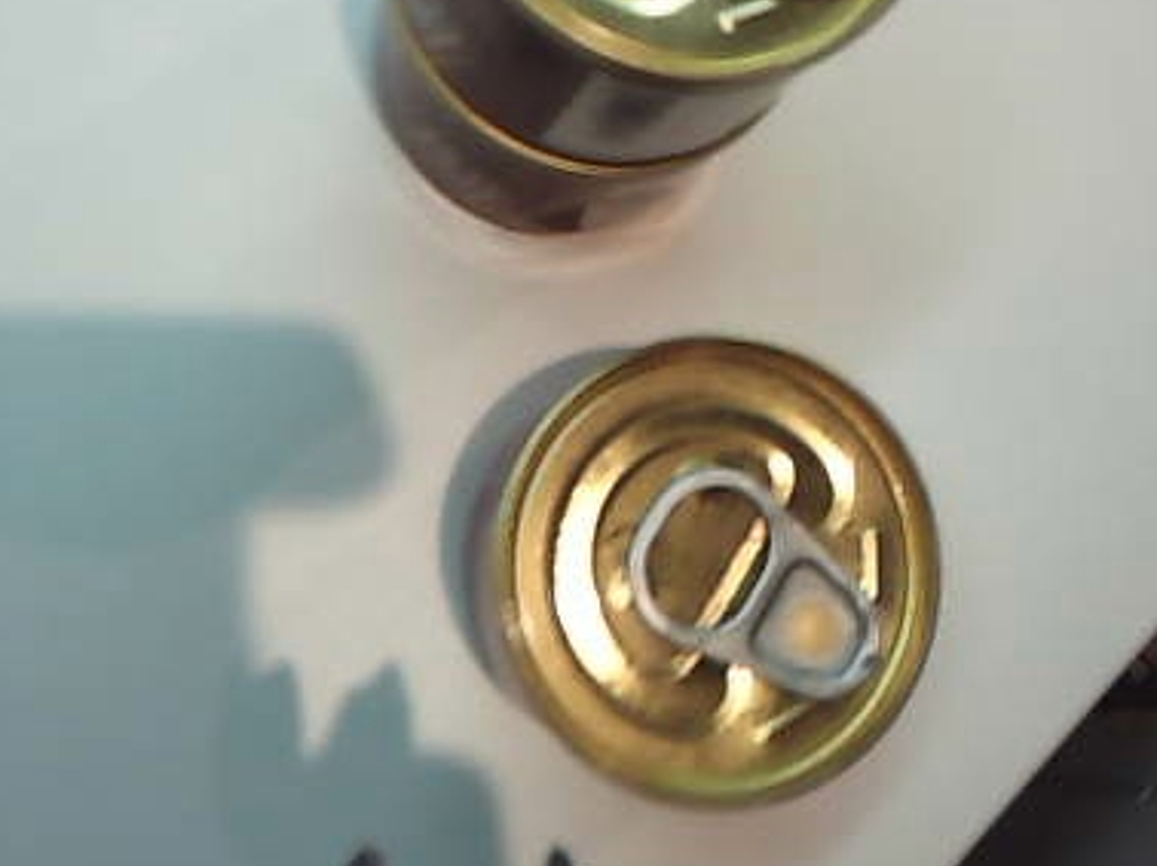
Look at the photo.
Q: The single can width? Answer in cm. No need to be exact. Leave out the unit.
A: 5
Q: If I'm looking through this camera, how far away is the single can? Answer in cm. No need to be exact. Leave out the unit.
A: 16
